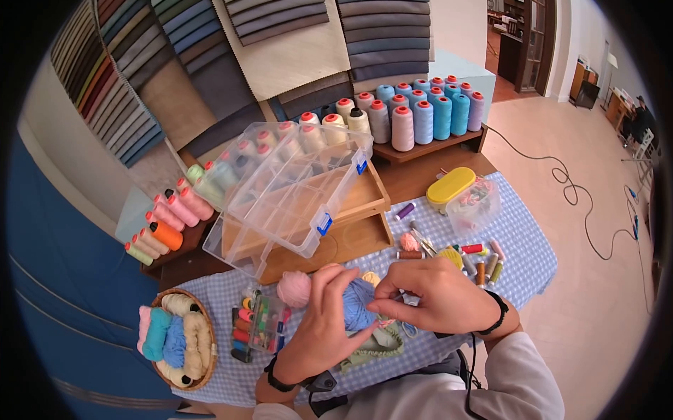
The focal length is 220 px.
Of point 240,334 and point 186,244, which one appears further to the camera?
point 186,244

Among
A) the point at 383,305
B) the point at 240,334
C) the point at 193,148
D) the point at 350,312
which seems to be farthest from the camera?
the point at 193,148

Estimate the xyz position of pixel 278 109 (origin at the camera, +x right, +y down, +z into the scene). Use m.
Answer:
(-0.144, -0.250, 0.486)

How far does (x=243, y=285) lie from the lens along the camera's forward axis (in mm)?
494

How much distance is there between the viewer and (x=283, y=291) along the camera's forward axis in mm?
396

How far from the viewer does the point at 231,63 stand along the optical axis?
1.041ft

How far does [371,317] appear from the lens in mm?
232

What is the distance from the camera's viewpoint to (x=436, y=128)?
457mm

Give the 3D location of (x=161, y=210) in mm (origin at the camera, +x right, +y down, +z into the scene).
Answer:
(-474, 0, 449)

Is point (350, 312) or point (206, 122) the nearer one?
point (350, 312)

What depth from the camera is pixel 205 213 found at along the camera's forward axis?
1.636 ft

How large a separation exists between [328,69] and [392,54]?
164 millimetres

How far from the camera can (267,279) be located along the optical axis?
1.578ft

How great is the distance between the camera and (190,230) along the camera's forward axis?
510 millimetres

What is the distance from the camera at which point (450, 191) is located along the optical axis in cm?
45.8

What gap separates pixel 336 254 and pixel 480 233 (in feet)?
1.130

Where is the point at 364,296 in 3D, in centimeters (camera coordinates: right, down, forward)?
(3.2, 9.8, 23.2)

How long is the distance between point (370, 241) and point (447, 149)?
371 millimetres

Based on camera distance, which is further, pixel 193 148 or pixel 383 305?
pixel 193 148

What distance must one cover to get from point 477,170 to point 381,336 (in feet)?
1.638

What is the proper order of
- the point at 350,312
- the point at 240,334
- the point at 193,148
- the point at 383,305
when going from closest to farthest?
the point at 383,305 → the point at 350,312 → the point at 240,334 → the point at 193,148

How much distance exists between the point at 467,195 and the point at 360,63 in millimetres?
396

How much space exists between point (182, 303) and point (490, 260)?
730mm
